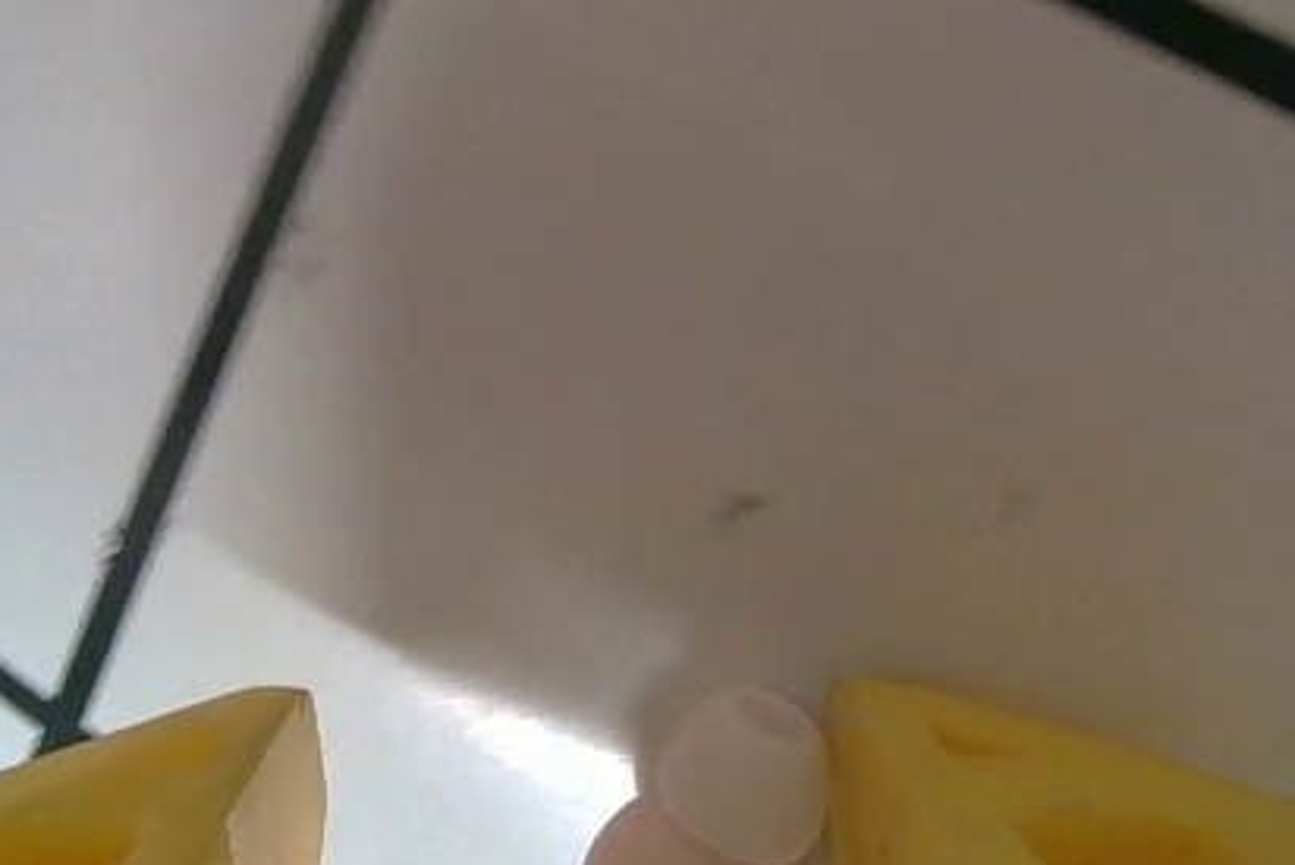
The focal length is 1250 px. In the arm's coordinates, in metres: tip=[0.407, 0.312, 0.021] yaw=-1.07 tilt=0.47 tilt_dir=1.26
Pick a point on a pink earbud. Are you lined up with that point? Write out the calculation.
Pink earbud: at (733, 828)
Where the gripper would land: (597, 709)
Error right in the image ≈ 0.013 m
Error up in the image ≈ -0.004 m
Image right, in the arm's axes = (cos(yaw), sin(yaw)) = (cos(-1.07), sin(-1.07)) = (0.480, -0.877)
Image up, in the arm's axes = (-sin(yaw), cos(yaw)) = (0.877, 0.480)
Move = error right · image right + error up · image up = 0.013 · (0.480, -0.877) + (-0.004) · (0.877, 0.480) = (0.003, -0.013) m
Goal = tip + move = (0.407, 0.312) + (0.003, -0.013) = (0.410, 0.299) m
Distance to move = √(0.003² + (-0.013)²) = 0.013 m
Lined up (within 0.02 m)? 0.013 < 0.02, so yes
